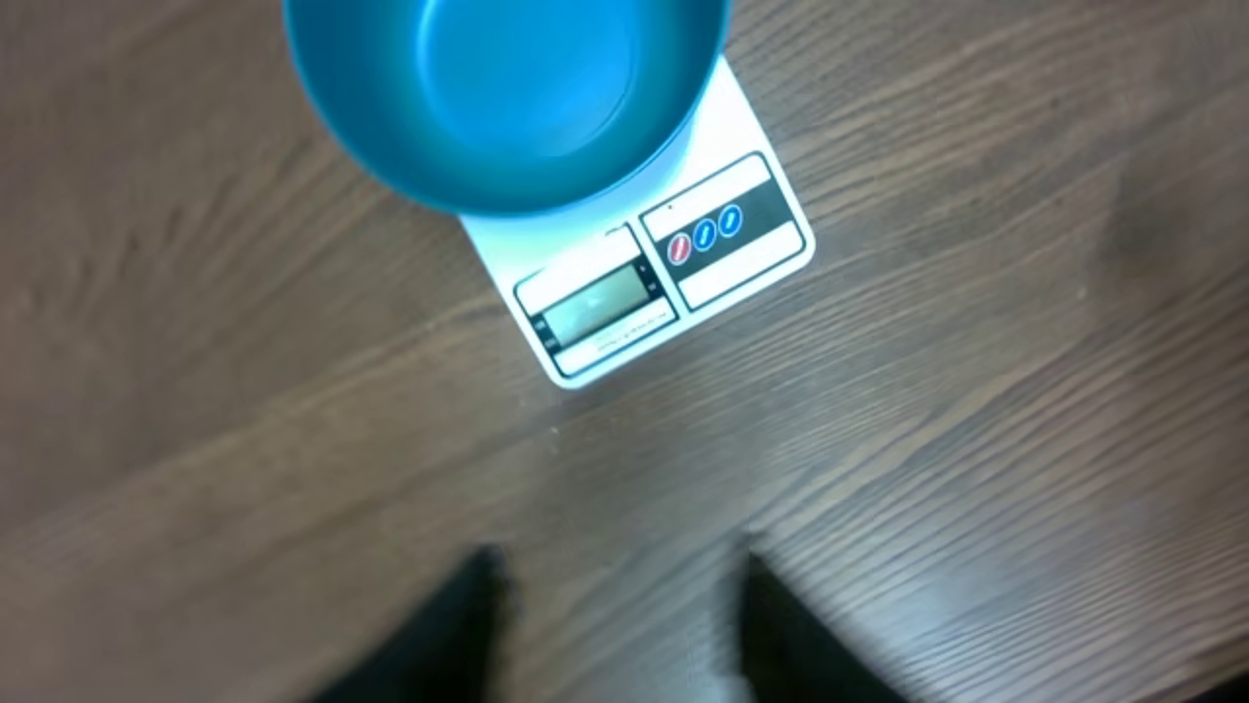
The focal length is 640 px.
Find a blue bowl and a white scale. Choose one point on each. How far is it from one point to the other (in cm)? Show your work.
Blue bowl: at (504, 104), depth ≈ 30.0 cm
White scale: at (621, 270), depth ≈ 32.1 cm
Difference in the image plane ≈ 9.4 cm
Depth difference = 32.1 − 30.0 = 2.1 cm
Straight-line distance = √(difference in the image plane² + depth difference²) = √(9.4² + 2.1²) = 9.6 cm
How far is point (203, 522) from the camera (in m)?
0.363
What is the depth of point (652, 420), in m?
0.346
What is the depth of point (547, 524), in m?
0.353
